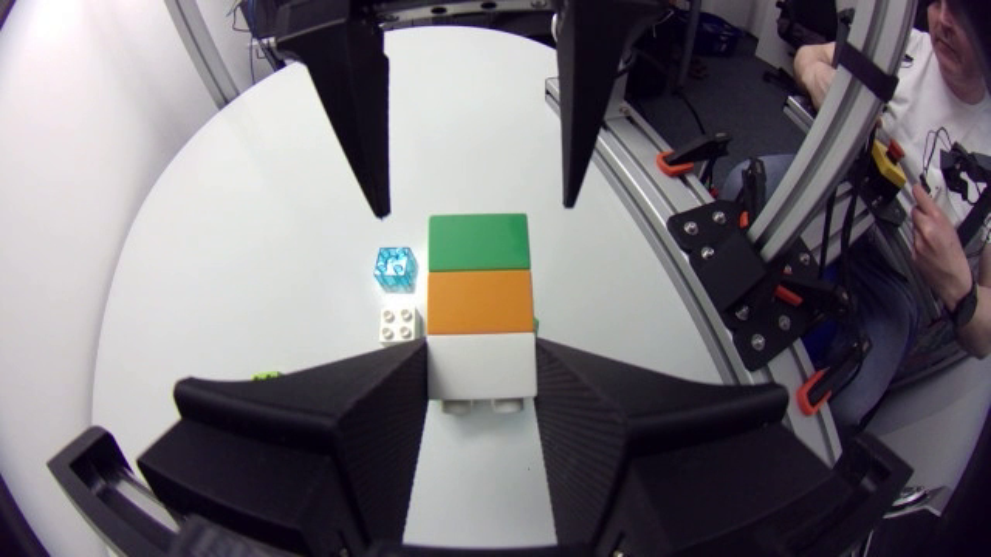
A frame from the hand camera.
Judging by the image, how wide do you think the orange brick at <480, 300> is? Roughly is fine.
About 2 centimeters, judging by the image.
how long the orange brick at <480, 300> is? Roughly is fine.
Roughly 3 centimeters at its longest.
Could a parallel gripper set to 4 centimeters close around the small green plastic duplo brick at <480, 242>?
yes
Guess how far the orange brick at <480, 300> is from the lens. Roughly is fine.
10 centimeters, roughly.
